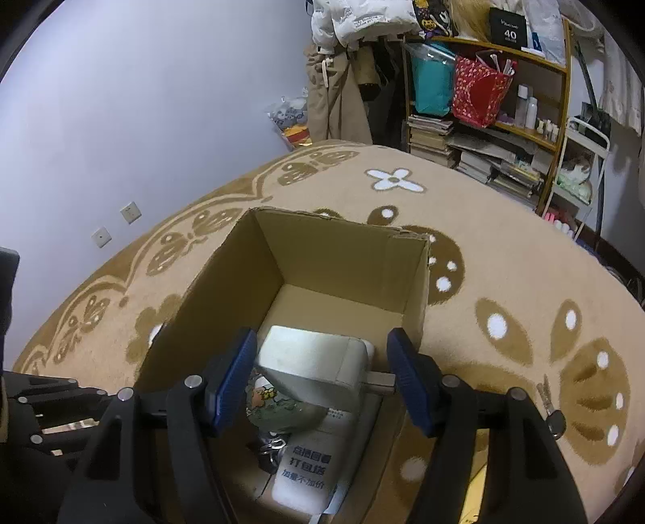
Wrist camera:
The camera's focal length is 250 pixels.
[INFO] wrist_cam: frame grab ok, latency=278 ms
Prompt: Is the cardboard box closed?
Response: No, its top is open.

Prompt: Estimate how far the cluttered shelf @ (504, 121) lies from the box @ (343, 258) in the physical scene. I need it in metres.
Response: 0.978 meters

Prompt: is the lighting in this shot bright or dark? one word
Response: Bright

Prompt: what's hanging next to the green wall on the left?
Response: The wall is white; a jacket and trousers hang there.

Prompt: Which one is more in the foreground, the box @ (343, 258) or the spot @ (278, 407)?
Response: the spot @ (278, 407)

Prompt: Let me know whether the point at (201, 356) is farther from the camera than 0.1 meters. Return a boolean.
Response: true

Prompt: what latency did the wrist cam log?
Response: The wrist cam logged a latency of 278 ms.

